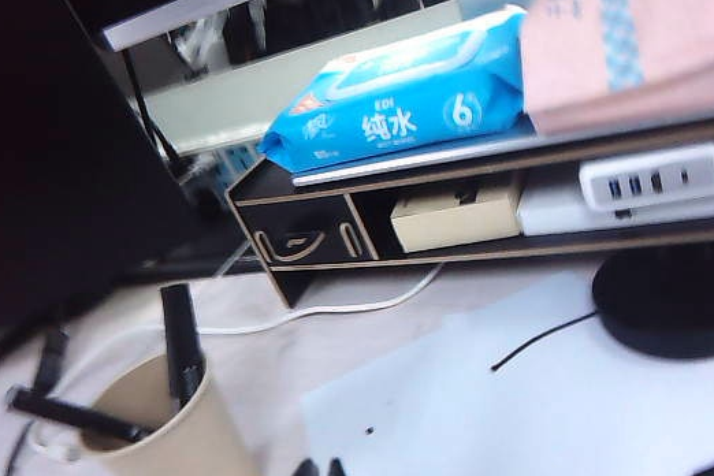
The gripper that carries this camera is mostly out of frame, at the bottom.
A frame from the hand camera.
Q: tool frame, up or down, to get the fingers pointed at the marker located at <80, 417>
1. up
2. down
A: 2. down
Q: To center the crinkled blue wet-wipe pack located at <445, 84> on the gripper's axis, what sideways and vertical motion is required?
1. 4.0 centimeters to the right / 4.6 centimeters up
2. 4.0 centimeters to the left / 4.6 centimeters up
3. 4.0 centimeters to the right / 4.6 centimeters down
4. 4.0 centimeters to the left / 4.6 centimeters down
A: 3. 4.0 centimeters to the right / 4.6 centimeters down
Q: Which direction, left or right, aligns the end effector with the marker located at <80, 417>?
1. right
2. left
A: 2. left
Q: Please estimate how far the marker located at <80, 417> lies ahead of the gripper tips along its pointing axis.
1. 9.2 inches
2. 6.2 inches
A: 2. 6.2 inches
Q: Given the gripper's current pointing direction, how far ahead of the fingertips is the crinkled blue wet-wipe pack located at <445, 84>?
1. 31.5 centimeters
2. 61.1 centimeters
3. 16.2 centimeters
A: 1. 31.5 centimeters
